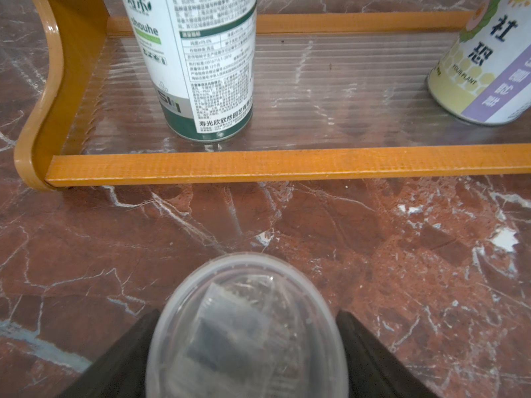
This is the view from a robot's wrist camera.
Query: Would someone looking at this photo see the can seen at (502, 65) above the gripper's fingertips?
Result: yes
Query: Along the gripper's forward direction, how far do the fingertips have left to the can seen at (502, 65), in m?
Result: 0.108m
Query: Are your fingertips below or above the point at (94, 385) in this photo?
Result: above
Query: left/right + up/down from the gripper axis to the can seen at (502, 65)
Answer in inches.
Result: 6.8in to the right, 3.7in up
